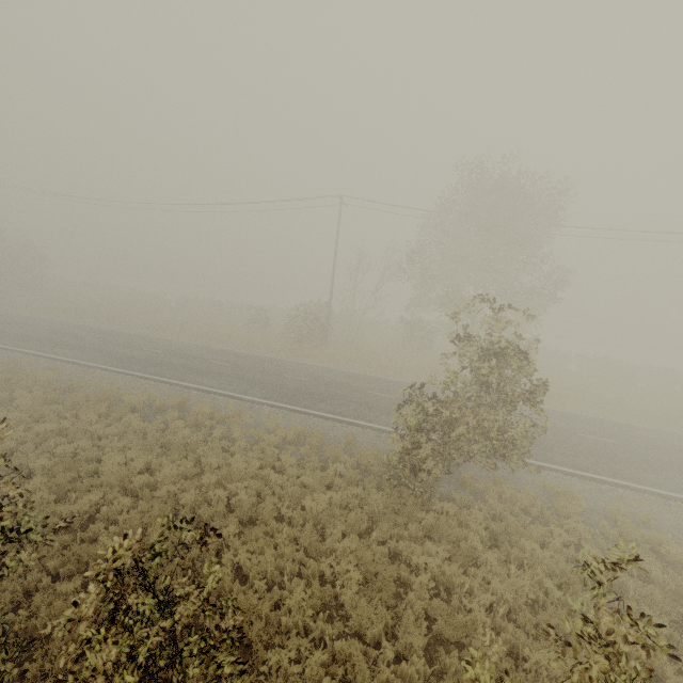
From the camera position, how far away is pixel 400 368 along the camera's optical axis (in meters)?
25.0

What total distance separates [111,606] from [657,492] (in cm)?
1595

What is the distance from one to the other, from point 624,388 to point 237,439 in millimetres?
28948

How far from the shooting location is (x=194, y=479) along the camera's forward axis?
10.1m

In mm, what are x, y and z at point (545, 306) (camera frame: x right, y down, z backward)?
(13016, -2209, -21750)

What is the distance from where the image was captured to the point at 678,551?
876 centimetres

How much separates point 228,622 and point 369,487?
7.25 metres

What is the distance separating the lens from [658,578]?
26.3ft

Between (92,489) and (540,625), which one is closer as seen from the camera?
(540,625)

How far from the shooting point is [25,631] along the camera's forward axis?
593 cm

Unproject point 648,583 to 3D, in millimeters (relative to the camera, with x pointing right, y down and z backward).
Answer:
(7545, 5945, -8398)

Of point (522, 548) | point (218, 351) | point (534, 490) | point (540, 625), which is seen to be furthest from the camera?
point (218, 351)

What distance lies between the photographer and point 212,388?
669 inches

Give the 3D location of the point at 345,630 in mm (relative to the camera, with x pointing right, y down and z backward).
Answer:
(69, 5343, -6320)

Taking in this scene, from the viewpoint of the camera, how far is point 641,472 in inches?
512

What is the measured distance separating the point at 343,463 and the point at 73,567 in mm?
6931

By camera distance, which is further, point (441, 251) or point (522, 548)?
point (441, 251)

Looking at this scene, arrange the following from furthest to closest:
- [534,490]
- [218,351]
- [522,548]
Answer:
[218,351]
[534,490]
[522,548]

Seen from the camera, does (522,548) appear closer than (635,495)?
Yes

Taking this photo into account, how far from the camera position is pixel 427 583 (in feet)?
24.0

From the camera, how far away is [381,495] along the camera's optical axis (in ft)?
32.9
